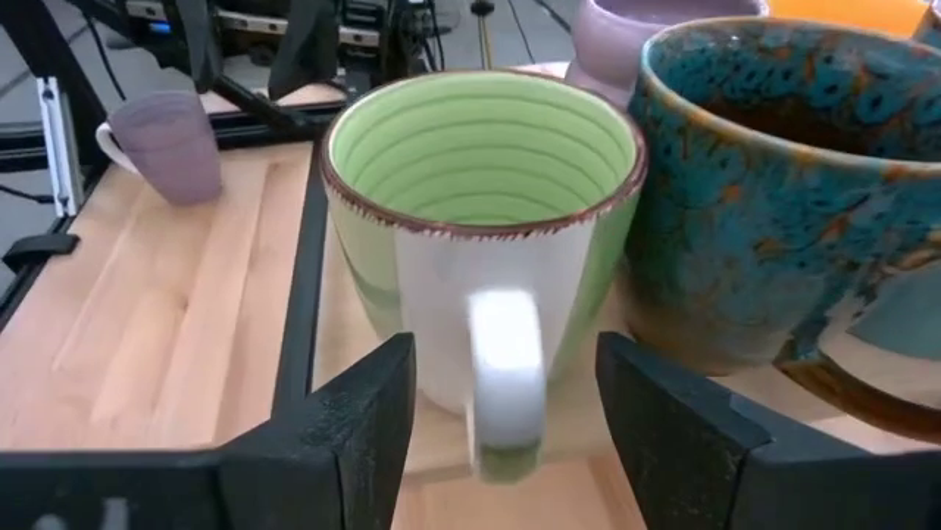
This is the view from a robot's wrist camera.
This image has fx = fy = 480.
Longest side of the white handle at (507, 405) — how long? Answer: around 1.8 in
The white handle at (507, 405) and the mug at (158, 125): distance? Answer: That's roughly 19.6 in.
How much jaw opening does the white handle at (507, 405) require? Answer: The white handle at (507, 405): about 0.6 in.
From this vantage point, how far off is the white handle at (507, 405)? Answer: Somewhere near 4.0 in.
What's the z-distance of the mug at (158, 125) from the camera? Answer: I'd say 18.0 in.
